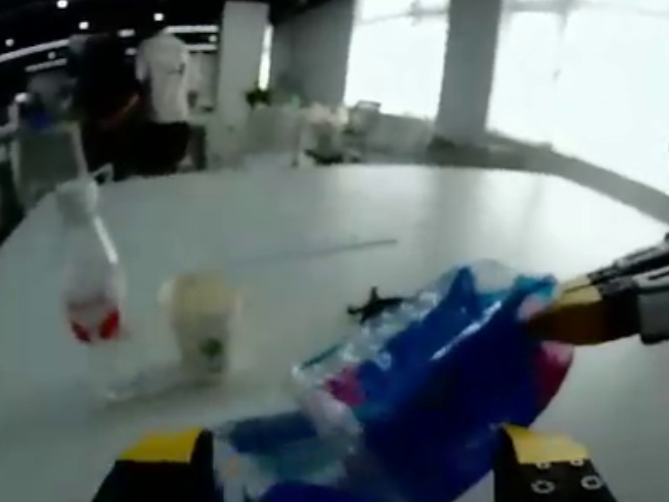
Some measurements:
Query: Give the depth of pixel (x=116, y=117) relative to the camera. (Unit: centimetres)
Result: Estimated at 199.5 centimetres.
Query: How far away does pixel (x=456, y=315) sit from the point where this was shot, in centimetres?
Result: Around 17.7 centimetres.
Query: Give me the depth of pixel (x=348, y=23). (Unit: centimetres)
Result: That's 396.3 centimetres.
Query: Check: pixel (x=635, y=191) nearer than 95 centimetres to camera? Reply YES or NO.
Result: NO
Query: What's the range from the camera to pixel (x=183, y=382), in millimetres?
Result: Approximately 279 millimetres.
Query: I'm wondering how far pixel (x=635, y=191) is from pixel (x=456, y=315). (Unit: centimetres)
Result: roughly 223.3 centimetres
